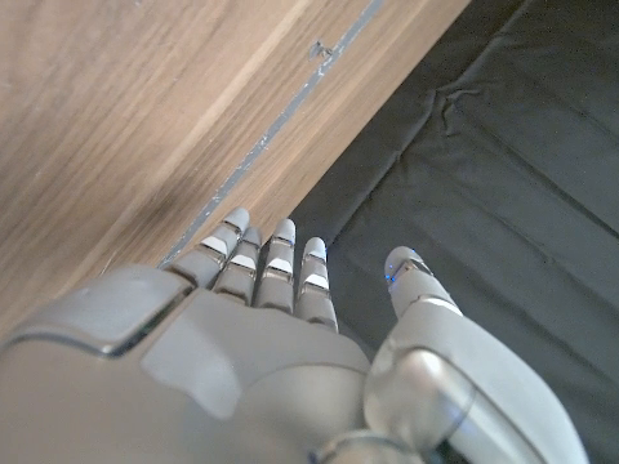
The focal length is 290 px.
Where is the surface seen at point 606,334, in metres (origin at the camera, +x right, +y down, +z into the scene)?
(0.453, 0.145, 0.445)

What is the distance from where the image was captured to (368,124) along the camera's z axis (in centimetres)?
51.7

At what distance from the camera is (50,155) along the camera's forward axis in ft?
0.40

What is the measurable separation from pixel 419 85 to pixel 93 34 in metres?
0.52

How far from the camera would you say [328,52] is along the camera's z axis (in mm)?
238

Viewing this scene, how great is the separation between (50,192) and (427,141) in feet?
1.66

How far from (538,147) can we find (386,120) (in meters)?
0.24

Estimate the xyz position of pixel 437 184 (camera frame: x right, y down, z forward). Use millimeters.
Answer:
(216, -73, 493)

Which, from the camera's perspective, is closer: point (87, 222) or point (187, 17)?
point (187, 17)

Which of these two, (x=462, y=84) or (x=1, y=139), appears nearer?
(x=1, y=139)

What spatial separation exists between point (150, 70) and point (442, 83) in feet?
1.67

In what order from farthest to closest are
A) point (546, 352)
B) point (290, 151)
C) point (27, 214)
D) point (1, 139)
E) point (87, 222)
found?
point (546, 352), point (290, 151), point (87, 222), point (27, 214), point (1, 139)

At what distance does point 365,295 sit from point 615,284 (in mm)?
374

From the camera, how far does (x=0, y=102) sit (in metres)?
0.10

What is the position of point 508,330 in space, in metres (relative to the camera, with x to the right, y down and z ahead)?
(0.319, 0.147, 0.464)

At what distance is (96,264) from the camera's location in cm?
18.8

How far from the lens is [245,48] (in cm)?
16.9

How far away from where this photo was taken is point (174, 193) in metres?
0.20

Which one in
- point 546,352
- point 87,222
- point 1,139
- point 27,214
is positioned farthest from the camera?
point 546,352

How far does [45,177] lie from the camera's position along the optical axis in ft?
0.41

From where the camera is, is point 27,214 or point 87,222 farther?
point 87,222

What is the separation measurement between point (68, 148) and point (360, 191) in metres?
0.43

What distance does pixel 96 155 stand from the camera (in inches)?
5.44
